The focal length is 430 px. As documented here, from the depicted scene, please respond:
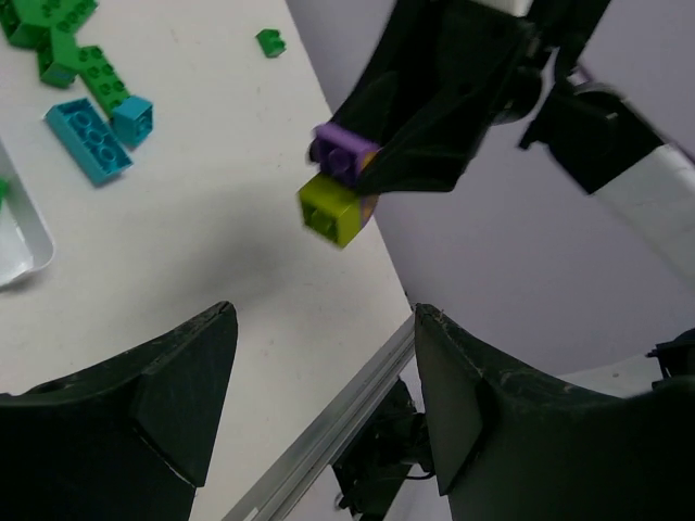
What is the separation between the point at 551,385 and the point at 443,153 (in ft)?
0.686

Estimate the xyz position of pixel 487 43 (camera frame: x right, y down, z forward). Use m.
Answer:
(0.081, -0.121, 0.231)

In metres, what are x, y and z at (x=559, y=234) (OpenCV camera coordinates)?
(0.342, -0.046, 0.657)

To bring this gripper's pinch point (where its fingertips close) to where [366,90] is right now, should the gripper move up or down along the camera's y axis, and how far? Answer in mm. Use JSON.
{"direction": "up", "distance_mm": 121}

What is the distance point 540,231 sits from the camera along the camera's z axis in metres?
0.669

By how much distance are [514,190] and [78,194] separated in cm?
58.9

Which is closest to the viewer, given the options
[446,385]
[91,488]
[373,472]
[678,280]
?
[91,488]

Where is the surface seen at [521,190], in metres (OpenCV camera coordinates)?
(0.285, -0.116, 0.664)

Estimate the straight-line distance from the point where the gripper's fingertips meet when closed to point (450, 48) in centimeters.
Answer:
19.7

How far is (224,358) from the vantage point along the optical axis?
5.32 inches

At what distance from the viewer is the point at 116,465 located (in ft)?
0.233

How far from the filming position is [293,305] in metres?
0.521

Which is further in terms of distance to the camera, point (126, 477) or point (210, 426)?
point (210, 426)

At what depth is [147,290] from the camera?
37.6 centimetres

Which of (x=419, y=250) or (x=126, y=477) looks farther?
(x=419, y=250)

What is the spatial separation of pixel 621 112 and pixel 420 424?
40.0cm

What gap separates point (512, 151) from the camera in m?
0.653

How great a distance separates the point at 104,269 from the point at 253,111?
301mm

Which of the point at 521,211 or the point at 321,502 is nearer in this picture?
the point at 321,502

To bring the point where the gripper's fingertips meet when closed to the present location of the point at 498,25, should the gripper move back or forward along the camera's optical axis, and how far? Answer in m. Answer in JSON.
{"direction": "forward", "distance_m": 0.078}

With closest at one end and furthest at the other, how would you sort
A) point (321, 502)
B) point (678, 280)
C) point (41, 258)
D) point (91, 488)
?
1. point (91, 488)
2. point (41, 258)
3. point (321, 502)
4. point (678, 280)

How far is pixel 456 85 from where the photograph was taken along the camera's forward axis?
0.237m

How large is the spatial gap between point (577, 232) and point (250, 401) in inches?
21.02

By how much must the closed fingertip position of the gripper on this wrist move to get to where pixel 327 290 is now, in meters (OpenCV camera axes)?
(-0.011, 0.018, 0.433)

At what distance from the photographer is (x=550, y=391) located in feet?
0.239

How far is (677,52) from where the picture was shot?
52.7 centimetres

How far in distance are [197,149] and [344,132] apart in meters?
0.283
